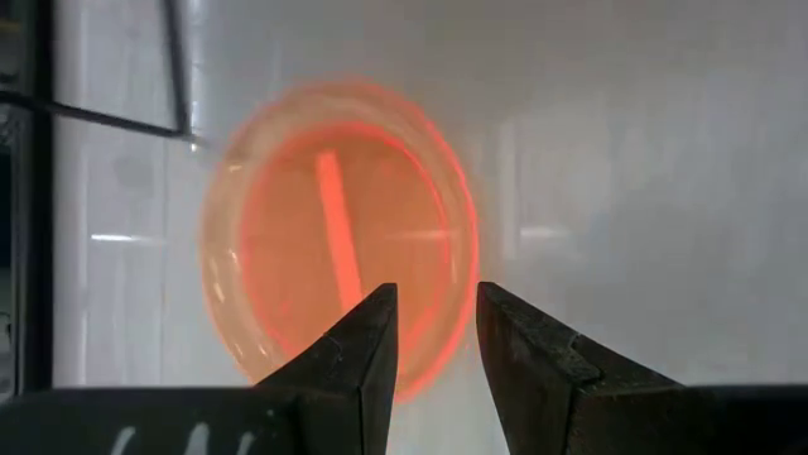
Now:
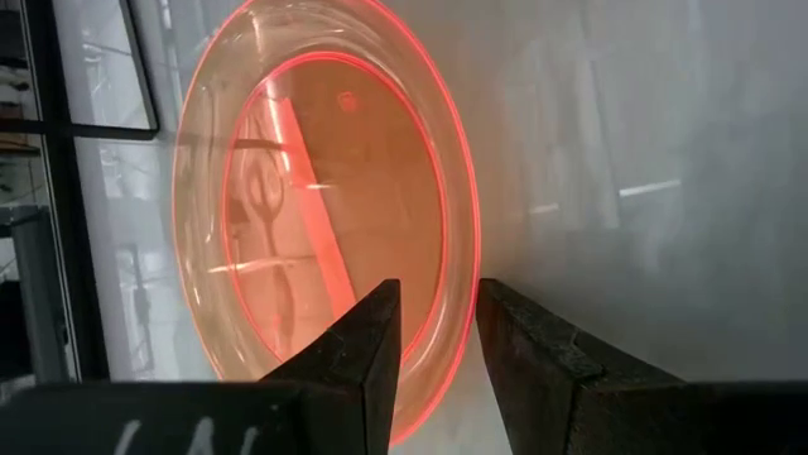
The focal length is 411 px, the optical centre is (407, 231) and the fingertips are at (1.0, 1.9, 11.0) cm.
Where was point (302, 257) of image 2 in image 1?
[318, 260]
